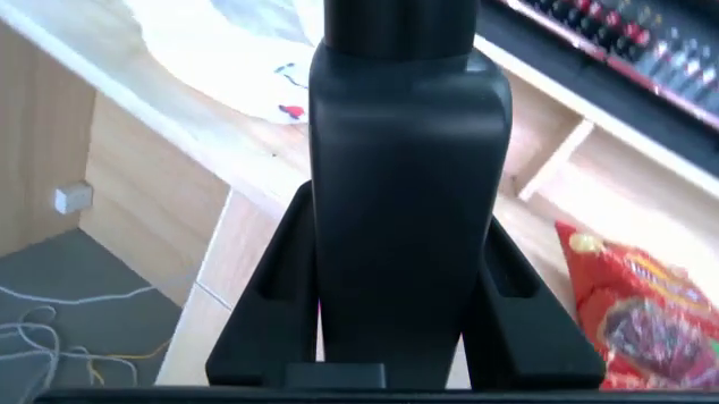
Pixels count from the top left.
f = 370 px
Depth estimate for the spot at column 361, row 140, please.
6.1 centimetres
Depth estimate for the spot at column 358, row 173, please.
6.4 centimetres
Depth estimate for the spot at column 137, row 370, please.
101.6 centimetres
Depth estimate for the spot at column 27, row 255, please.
112.1 centimetres
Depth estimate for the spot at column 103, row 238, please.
123.6 centimetres
